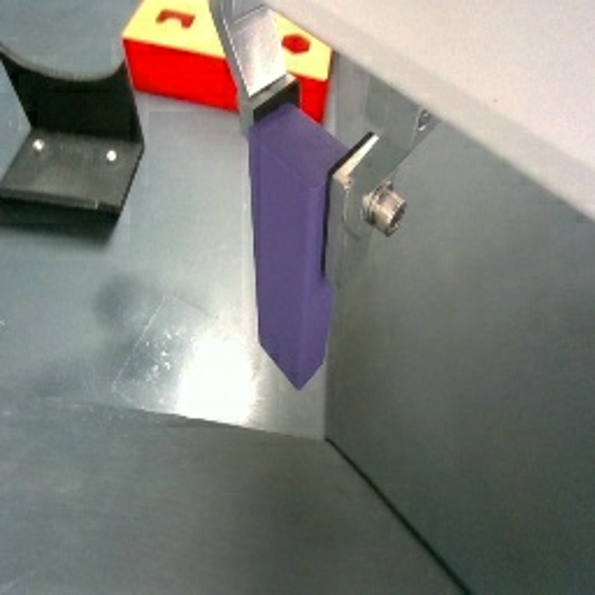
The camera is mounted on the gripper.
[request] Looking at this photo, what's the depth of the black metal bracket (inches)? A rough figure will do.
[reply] About 15in.
